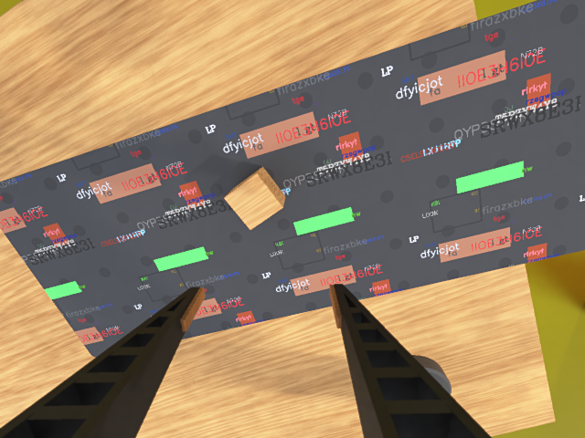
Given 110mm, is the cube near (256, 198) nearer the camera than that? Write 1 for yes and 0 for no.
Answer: 0
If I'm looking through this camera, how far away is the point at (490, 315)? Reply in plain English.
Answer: The picture puts the point at (490, 315) at a depth of 311mm.
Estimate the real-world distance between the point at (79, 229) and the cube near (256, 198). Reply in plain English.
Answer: The 3D distance between the point at (79, 229) and the cube near (256, 198) comes to 211mm.
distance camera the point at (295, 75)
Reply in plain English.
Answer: The picture puts the point at (295, 75) at a depth of 232mm.
